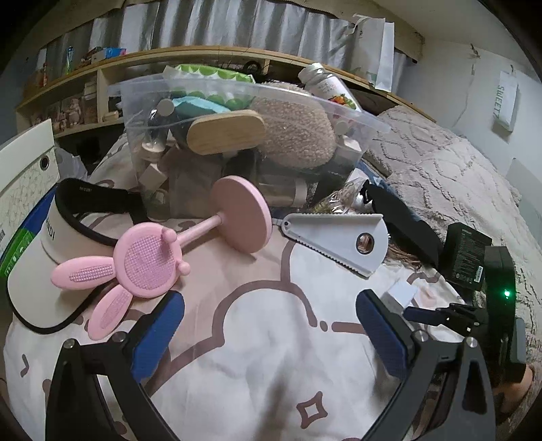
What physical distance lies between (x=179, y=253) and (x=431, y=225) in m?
0.47

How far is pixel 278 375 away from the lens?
0.15 m

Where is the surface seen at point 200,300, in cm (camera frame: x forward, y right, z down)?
(19.6, -7.0, 6.9)

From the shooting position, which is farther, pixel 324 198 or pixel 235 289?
pixel 324 198

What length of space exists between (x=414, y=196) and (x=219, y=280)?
0.47m

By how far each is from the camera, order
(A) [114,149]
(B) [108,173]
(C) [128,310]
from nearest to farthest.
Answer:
1. (C) [128,310]
2. (B) [108,173]
3. (A) [114,149]

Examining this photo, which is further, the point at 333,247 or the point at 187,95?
the point at 333,247

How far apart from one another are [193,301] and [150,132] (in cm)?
20.1

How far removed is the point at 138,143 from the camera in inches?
8.08

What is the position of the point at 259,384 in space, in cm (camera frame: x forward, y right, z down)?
(14.3, -0.8, 12.9)

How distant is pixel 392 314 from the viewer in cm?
7.9

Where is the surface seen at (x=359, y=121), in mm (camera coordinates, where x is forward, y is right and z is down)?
(209, 110, -135)

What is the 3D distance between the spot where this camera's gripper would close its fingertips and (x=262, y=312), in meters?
0.08

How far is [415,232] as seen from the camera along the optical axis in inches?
11.73

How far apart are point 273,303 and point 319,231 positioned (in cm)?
13.3

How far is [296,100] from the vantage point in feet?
0.61

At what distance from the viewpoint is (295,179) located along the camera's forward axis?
11.84 inches

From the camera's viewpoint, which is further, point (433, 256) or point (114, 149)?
point (114, 149)

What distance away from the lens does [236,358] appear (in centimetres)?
15.8

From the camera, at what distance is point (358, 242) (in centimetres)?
27.7

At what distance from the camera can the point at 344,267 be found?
272 millimetres

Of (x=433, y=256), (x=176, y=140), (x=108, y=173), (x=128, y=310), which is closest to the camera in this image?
(x=128, y=310)

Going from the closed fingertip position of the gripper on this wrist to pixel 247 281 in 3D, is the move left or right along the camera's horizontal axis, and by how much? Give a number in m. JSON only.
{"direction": "left", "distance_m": 0.023}

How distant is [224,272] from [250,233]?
0.05 metres

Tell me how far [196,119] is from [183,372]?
0.823 feet

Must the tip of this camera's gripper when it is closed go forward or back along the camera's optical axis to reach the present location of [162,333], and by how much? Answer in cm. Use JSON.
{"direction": "back", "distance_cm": 4.9}

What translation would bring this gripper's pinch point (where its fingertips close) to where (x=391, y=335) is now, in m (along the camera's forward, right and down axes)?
(-0.063, 0.051, 0.008)
